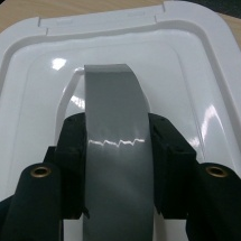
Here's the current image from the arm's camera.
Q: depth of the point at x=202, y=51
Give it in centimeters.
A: 15.0 cm
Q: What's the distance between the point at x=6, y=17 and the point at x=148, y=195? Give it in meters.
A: 0.416 m
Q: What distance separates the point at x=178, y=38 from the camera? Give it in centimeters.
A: 15.9 cm
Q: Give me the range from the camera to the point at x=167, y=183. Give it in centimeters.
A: 7.2 cm
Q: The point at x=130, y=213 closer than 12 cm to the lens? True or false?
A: true
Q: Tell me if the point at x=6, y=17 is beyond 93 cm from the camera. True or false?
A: false
